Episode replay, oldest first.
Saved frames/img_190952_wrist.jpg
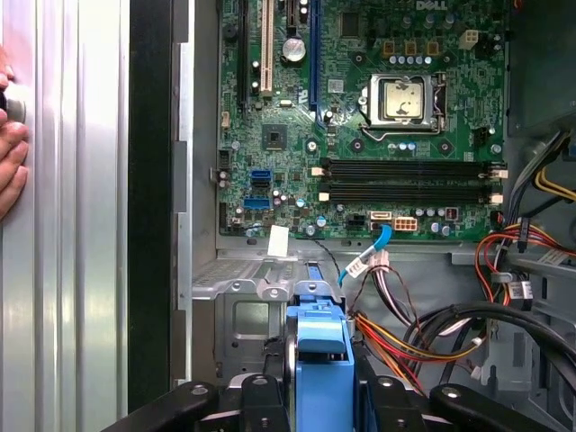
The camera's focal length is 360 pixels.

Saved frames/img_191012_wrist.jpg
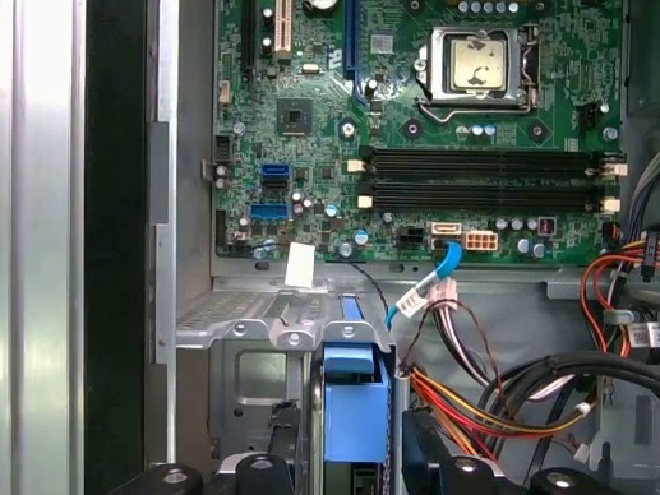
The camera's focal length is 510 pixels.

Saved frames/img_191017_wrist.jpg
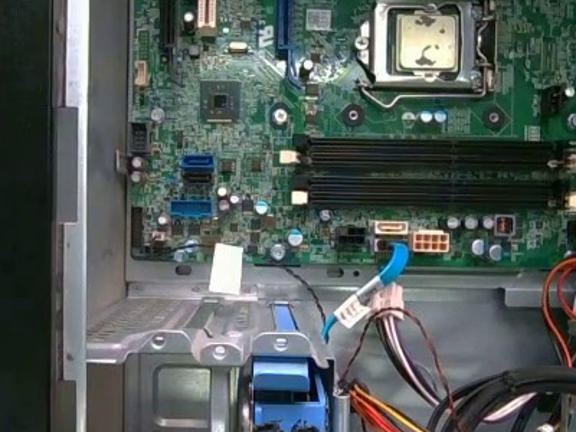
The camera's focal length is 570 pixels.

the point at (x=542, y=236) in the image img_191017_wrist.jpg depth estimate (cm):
31.8
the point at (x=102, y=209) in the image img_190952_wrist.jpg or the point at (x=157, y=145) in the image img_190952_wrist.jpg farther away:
point at (x=102, y=209) in the image img_190952_wrist.jpg
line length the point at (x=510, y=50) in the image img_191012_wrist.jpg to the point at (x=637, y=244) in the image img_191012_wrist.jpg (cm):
13.4
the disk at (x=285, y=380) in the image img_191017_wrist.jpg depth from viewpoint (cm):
16.3
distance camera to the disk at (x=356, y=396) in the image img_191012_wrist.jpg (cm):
17.1
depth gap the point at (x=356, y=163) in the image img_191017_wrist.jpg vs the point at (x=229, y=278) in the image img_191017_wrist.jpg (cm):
5.4
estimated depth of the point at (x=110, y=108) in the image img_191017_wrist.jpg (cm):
27.4
